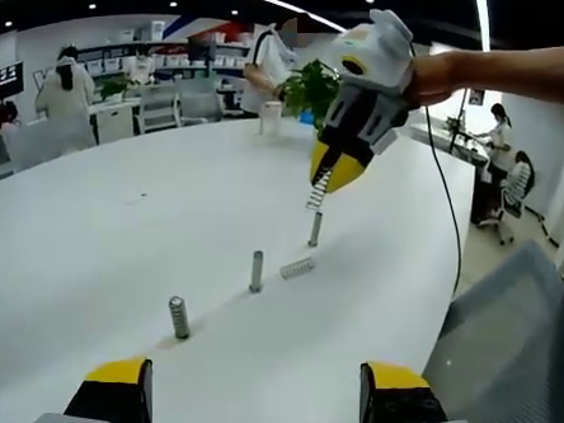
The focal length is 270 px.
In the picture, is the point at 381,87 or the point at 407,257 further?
the point at 407,257

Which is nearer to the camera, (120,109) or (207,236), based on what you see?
(207,236)

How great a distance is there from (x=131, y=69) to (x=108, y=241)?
4.42 metres

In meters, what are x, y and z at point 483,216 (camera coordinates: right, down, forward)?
(2.461, -0.021, 2.606)

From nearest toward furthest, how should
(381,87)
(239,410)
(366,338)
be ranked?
(239,410) → (381,87) → (366,338)

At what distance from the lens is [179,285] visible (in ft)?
1.05

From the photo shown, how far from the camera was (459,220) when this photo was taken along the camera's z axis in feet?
2.05

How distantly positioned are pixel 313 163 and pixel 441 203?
0.61 meters

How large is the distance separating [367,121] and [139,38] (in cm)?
605.7

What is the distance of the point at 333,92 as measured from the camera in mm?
787

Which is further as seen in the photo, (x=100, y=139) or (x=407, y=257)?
(x=100, y=139)

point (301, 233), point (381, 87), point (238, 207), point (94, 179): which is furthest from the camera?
point (94, 179)

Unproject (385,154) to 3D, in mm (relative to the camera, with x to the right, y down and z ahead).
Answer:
(465, -264, 1131)

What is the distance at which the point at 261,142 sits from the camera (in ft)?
3.23

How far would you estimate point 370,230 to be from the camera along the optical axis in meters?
0.50

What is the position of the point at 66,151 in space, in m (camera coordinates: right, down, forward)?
(-0.977, -0.313, 0.928)

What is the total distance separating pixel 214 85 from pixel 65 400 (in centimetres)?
269.7

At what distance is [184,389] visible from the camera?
0.20 metres

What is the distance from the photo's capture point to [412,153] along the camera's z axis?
4.265 feet

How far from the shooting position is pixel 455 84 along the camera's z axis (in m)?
0.24

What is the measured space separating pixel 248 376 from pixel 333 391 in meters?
0.09

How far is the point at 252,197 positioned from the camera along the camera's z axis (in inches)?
22.31

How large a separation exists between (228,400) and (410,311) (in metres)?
0.26
